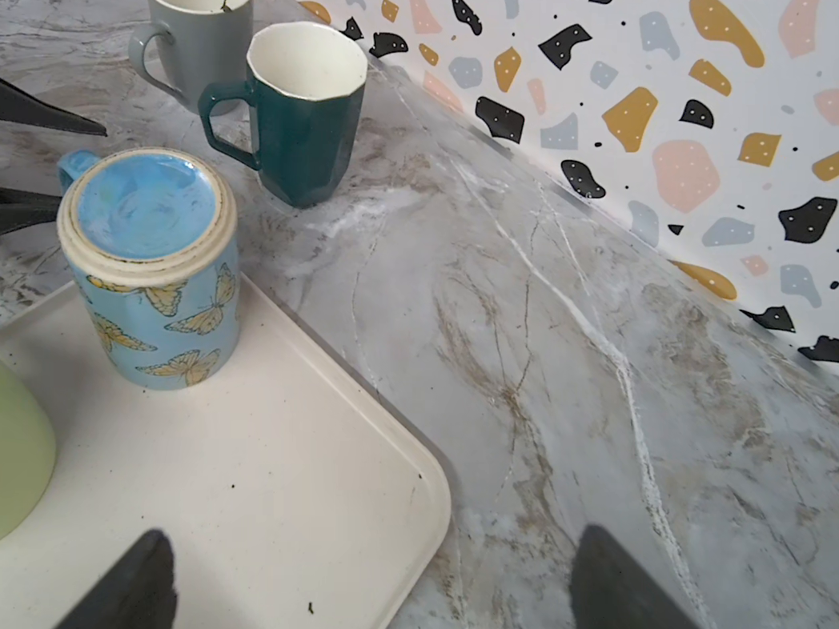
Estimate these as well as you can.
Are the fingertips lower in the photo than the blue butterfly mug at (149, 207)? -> Yes.
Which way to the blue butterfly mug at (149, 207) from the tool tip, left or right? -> Left.
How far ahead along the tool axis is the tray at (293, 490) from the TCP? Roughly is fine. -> 16 cm.
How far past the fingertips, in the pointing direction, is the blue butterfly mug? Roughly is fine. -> 19 cm.
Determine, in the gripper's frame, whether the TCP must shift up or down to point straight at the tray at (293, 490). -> Down.
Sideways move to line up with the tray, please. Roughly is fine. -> 4 cm left.
